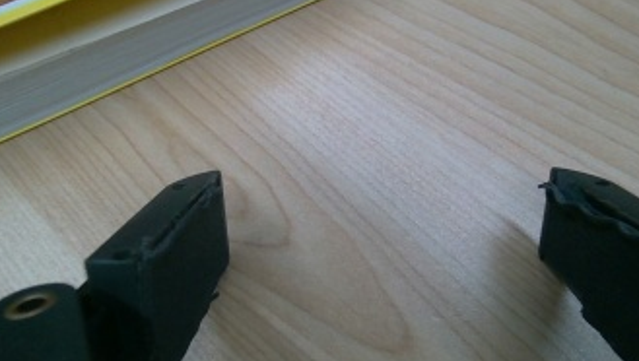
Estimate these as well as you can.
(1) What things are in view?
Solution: A wood-grain surface, a yellow-edged object that looks like a thick book, and two gripper fingers are in view.
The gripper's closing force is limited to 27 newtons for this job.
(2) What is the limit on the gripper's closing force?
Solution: The gripper's closing force is limited to 27 newtons.
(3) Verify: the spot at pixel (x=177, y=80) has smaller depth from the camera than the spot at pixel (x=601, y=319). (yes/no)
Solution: No.
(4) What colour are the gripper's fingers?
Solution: The gripper's fingers are black.
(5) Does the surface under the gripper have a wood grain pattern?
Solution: Yes, the surface has a visible wood grain pattern.
